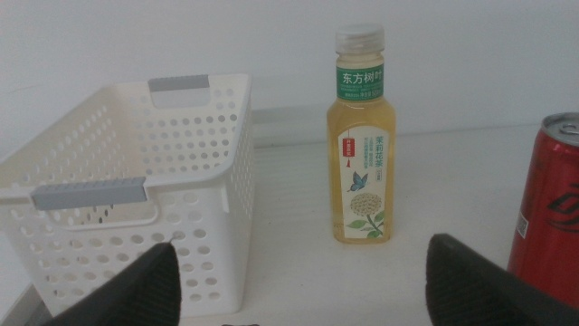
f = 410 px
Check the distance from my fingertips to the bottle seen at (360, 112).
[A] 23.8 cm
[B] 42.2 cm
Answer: A
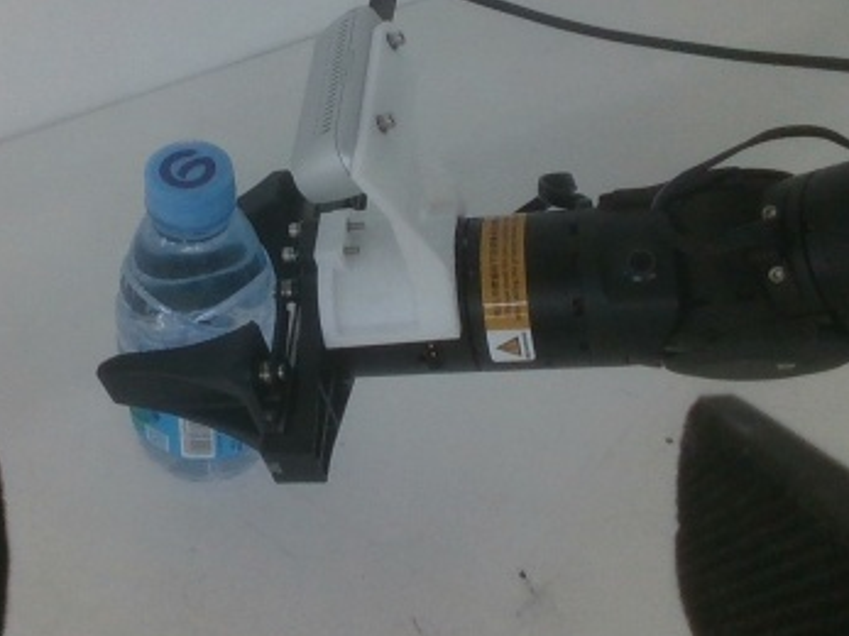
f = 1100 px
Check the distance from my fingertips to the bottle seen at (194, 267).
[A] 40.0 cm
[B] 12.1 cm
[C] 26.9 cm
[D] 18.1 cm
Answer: C
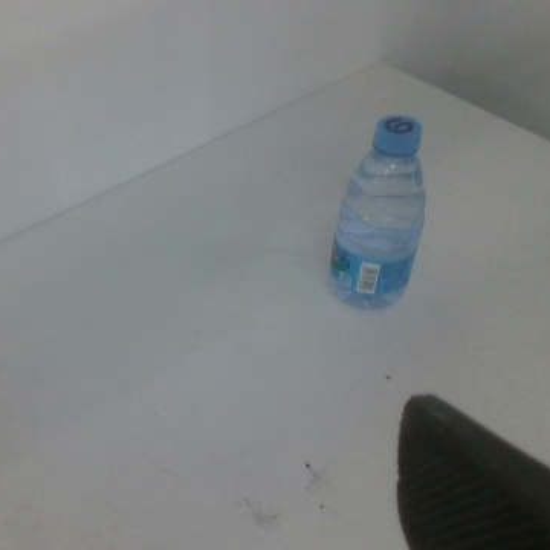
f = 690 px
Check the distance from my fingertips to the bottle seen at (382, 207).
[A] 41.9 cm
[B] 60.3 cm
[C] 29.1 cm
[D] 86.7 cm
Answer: A
